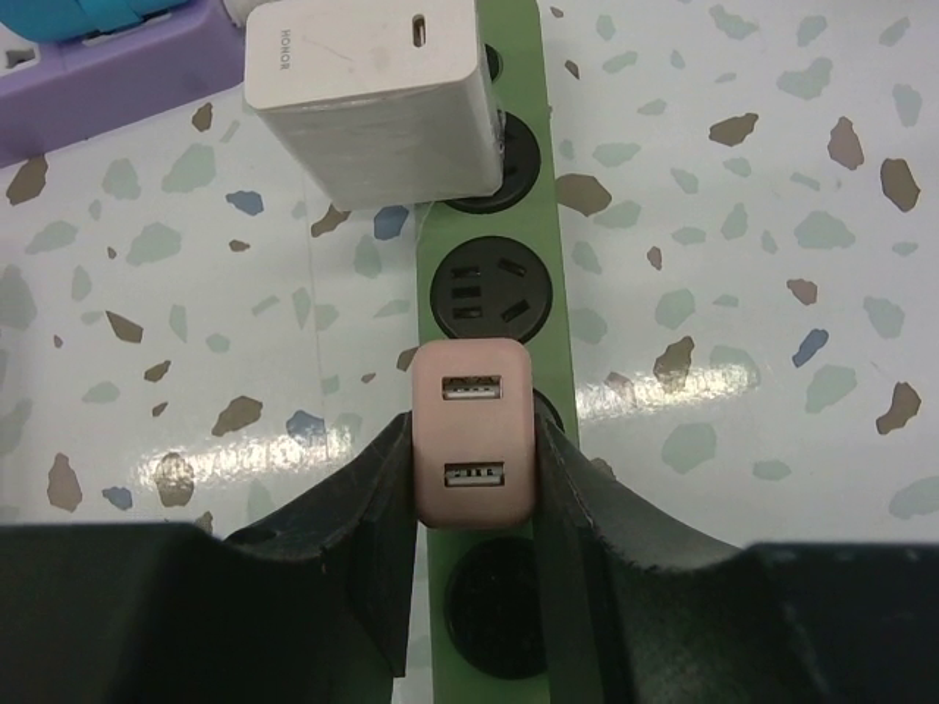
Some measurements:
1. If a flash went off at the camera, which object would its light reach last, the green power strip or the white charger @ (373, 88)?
The green power strip
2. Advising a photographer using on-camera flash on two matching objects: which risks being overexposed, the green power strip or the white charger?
The white charger
